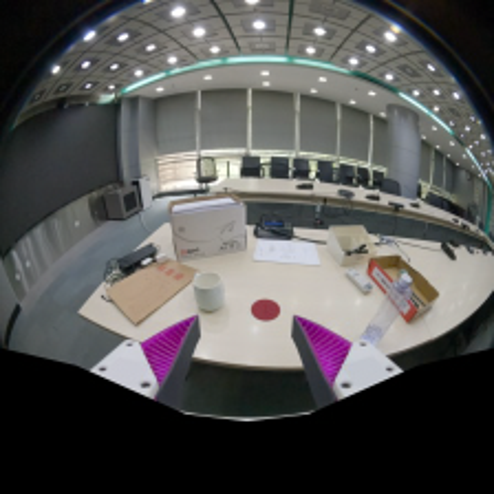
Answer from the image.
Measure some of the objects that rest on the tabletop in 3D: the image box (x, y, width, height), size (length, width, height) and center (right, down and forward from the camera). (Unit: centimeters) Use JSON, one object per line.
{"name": "white mug", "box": [194, 273, 31, 38], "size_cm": [8.8, 8.4, 9.9], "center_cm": [-11.1, 14.2, 57.1]}

